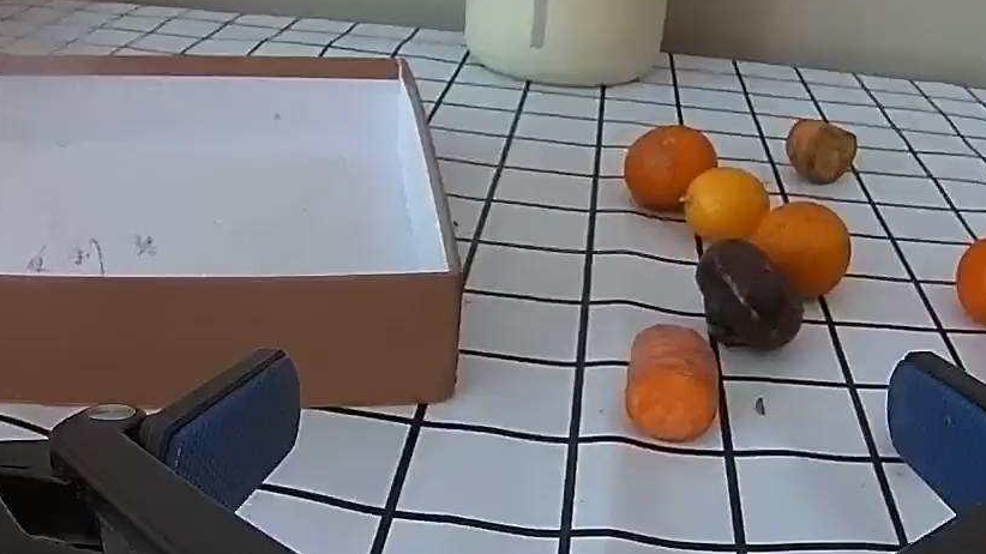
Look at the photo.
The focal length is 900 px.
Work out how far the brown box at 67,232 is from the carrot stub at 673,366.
Roughly 24.9 cm.

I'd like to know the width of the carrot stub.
Roughly 2.7 cm.

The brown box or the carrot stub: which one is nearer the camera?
The carrot stub.

